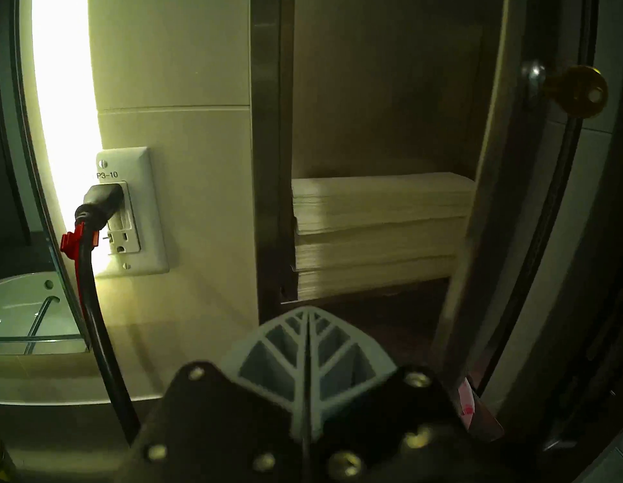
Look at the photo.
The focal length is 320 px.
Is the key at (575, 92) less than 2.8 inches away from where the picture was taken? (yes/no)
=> No
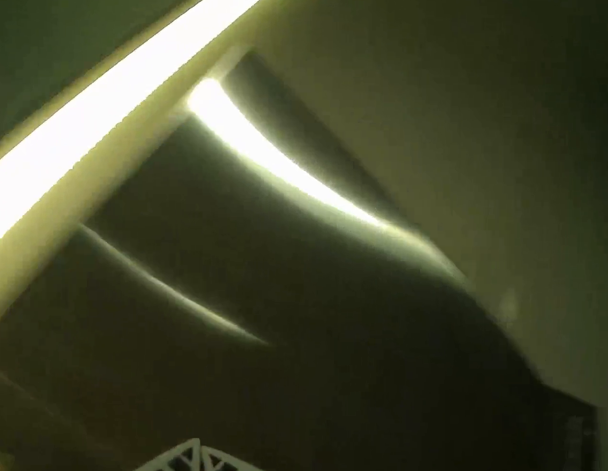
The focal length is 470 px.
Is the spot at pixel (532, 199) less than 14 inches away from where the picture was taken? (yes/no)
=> No
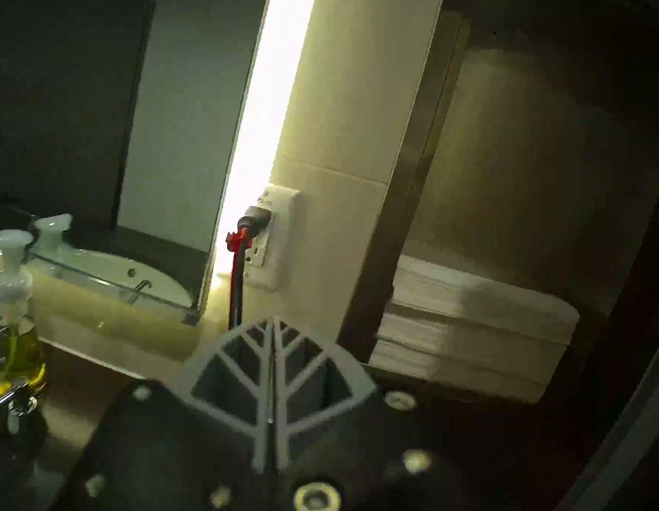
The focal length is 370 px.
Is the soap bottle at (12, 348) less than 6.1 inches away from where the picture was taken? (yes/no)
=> No
